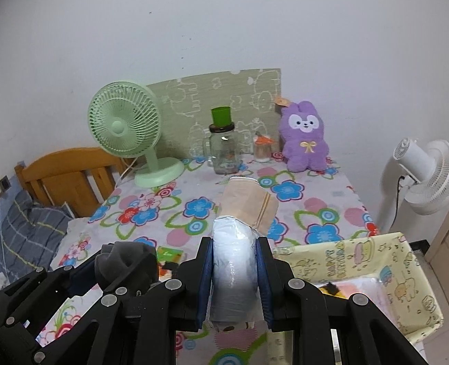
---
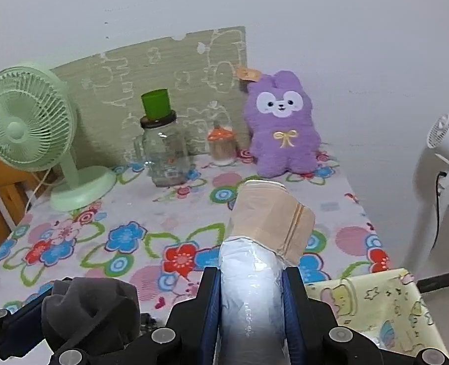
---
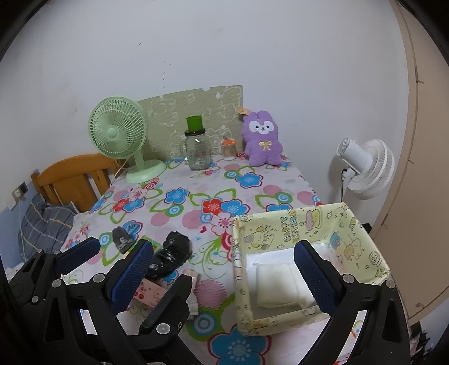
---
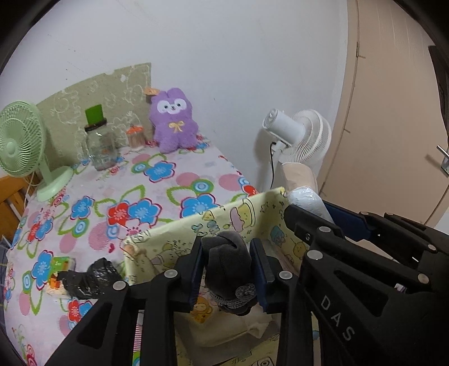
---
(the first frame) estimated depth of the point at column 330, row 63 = 53.0 cm
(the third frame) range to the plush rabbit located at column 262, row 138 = 56.6 cm
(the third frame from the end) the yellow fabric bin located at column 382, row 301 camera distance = 23.3 cm
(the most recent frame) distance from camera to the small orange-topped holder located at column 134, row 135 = 45.4 cm
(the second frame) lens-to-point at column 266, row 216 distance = 11.8 cm
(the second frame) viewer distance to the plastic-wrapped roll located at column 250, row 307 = 9.9 cm
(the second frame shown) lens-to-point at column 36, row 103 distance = 44.4 cm
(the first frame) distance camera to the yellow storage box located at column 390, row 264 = 21.9 cm
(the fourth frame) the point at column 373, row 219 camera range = 9.1 cm
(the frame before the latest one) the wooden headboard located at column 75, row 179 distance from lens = 72.2 cm
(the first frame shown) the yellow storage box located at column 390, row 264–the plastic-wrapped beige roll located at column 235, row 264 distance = 27.2 cm
